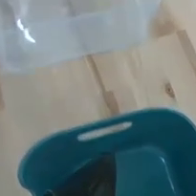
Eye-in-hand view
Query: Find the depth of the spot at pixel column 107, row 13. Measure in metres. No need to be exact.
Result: 0.29 m.
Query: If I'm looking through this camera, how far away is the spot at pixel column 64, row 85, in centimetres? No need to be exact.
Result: 35 cm.
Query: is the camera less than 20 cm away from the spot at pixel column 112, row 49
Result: No.
